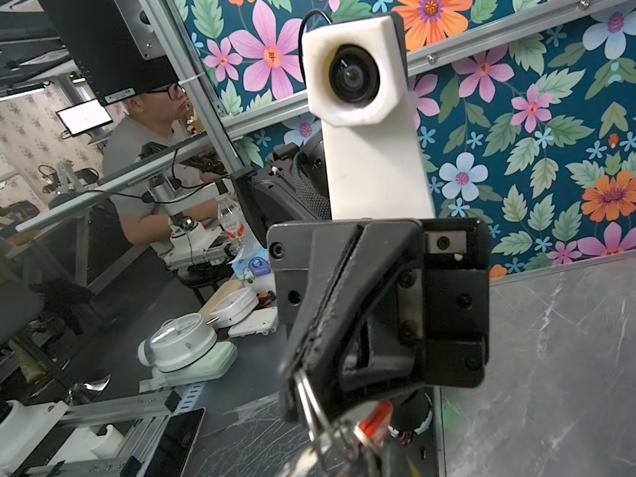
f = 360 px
### How far does the spot at [415, 341] lie from the point of view of this shot? Answer in a sentence.
The image puts the spot at [415, 341] at a depth of 5.8 in.

### Which has the larger depth value, the spot at [455, 331] or the spot at [530, 395]? Answer in a sentence.
Between the spot at [455, 331] and the spot at [530, 395], the one lying at greater depth is the spot at [530, 395].

### Identify the one closer to the camera: the spot at [512, 386] or the spot at [447, 99]. Answer in a sentence.
Of the spot at [512, 386] and the spot at [447, 99], nearest the camera position is the spot at [512, 386].

### Estimate depth: the spot at [601, 410]. Answer in a sentence.
From the viewpoint of this photo, the spot at [601, 410] is 15.0 in away.

